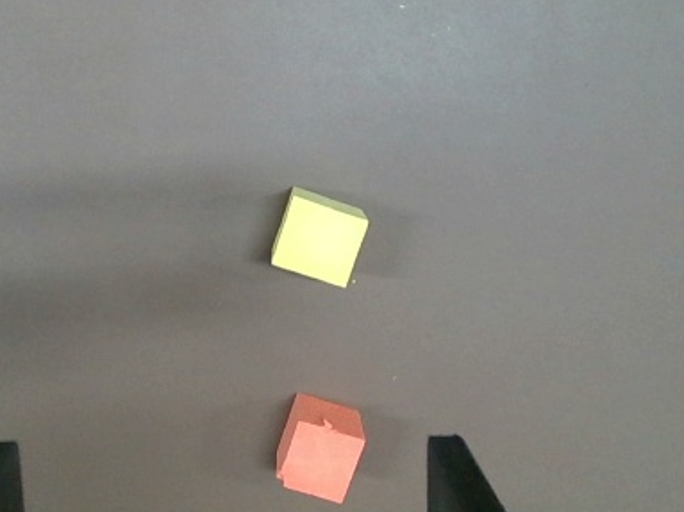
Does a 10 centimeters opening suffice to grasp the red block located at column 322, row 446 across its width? yes
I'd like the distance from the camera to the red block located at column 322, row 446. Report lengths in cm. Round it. 57 centimeters.
